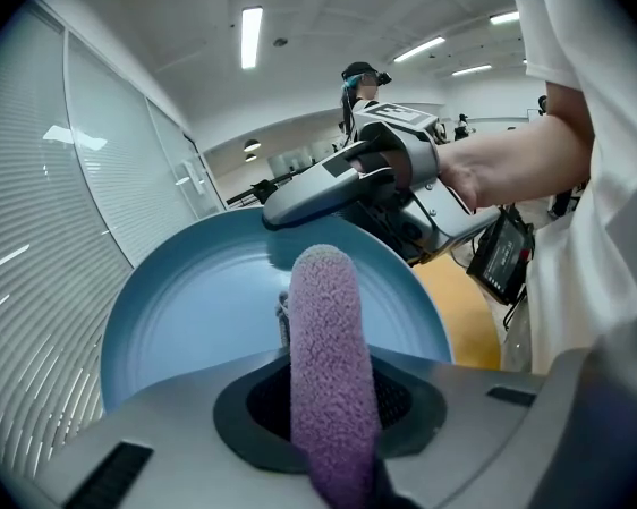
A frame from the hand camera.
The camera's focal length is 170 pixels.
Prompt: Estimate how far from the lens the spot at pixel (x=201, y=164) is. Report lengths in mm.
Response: I'd estimate 2636 mm.

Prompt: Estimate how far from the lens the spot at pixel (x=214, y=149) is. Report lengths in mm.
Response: I'd estimate 3072 mm.

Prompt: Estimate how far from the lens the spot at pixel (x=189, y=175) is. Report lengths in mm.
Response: I'd estimate 1701 mm.

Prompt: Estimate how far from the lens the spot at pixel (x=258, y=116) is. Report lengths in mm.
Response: I'd estimate 2918 mm.

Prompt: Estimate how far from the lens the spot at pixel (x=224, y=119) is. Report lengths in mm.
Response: I'd estimate 2704 mm.

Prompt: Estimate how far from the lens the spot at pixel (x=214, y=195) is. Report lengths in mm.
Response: I'd estimate 2771 mm.

